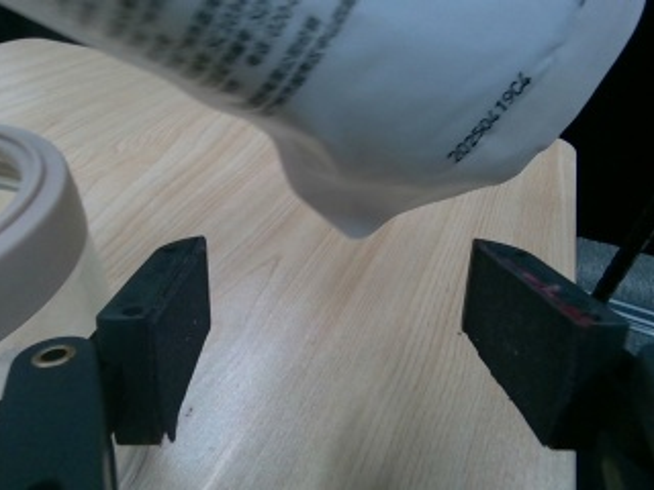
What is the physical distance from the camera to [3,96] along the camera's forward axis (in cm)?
35.7

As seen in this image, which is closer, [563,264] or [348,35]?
[348,35]

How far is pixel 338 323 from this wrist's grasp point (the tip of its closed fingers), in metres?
0.078

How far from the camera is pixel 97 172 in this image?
10.68 inches

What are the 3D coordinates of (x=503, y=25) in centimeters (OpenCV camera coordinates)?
(3.0, -3.7, 7.7)

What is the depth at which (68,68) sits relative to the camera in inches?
16.55

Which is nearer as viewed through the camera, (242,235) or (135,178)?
(242,235)

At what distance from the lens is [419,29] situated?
73 mm

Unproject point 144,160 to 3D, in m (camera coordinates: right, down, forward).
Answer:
(-0.122, -0.057, 0.288)

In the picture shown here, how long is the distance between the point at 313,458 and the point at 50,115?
0.335 metres

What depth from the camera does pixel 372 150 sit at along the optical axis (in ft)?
0.278

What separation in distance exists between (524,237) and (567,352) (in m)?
0.188

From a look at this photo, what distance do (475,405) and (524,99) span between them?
11.7 centimetres

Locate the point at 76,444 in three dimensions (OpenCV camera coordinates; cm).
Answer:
(-2.9, 2.3, 4.9)

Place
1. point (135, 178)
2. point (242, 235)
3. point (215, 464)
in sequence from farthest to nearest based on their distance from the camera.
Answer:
point (135, 178), point (242, 235), point (215, 464)

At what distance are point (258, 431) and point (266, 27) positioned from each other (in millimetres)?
126

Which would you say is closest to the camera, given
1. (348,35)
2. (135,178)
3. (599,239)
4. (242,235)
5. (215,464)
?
(348,35)

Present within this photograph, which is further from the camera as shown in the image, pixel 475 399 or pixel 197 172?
pixel 197 172

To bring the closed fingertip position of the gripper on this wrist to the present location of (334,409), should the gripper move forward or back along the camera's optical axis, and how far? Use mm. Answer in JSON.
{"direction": "forward", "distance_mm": 43}

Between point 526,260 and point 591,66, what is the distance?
1.50 inches

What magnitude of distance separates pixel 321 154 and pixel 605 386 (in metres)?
0.062

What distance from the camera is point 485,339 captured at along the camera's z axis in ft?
0.328

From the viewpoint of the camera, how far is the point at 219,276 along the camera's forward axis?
0.674 feet

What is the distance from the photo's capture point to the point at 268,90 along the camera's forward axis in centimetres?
7.4

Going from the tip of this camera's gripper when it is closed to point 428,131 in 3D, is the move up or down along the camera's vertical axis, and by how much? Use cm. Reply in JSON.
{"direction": "up", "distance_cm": 2.9}

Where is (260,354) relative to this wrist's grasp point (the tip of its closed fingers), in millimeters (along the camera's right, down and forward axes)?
(-27, 35, 59)

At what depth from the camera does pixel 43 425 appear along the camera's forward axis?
51 mm
